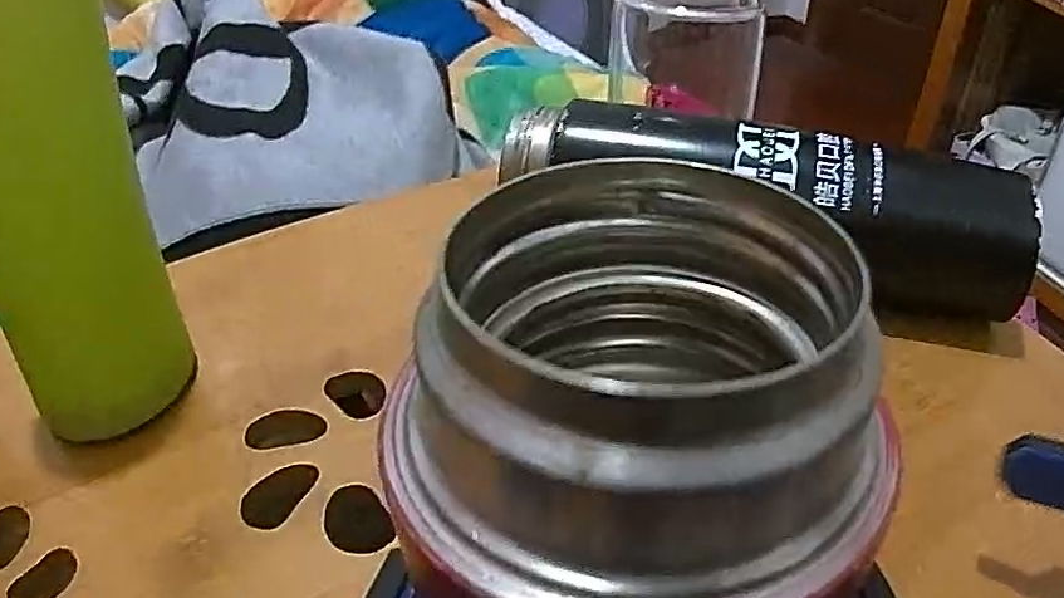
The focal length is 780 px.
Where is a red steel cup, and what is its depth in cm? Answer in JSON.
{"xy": [642, 442], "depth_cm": 6.2}
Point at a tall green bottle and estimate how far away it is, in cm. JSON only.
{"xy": [42, 221], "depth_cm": 17.1}
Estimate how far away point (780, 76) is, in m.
2.262
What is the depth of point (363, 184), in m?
0.449
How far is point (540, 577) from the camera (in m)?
0.068
